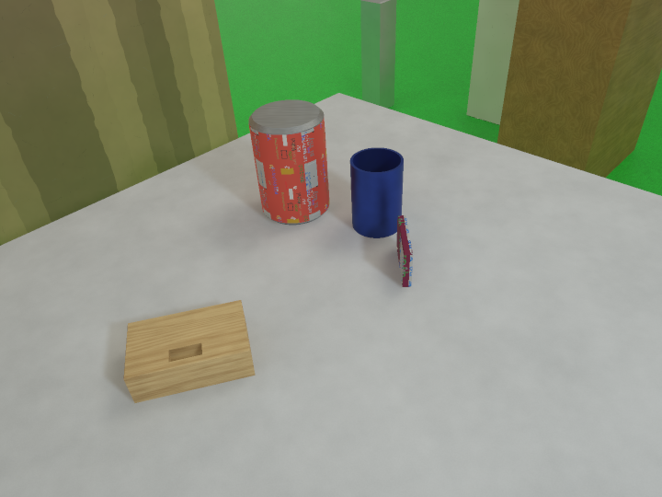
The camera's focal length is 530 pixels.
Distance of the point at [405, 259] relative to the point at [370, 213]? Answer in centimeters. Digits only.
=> 8
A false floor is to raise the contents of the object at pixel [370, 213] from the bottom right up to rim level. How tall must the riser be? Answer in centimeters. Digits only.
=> 7
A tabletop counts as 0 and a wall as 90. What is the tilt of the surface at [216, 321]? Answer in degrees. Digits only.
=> 0
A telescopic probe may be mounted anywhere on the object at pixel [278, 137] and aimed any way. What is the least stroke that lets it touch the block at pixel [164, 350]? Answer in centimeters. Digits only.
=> 14
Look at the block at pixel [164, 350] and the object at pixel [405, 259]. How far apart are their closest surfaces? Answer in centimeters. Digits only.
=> 14
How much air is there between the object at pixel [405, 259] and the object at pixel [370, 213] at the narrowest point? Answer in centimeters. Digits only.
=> 2
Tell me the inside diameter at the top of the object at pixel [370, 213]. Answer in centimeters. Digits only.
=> 5
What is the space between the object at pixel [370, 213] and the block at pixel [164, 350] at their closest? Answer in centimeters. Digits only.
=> 16
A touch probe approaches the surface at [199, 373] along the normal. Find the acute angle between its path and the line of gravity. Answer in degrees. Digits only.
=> 90
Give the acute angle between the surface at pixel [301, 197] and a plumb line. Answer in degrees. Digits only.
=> 0
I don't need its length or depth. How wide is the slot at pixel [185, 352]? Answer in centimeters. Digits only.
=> 1
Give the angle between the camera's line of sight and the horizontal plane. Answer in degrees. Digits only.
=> 38
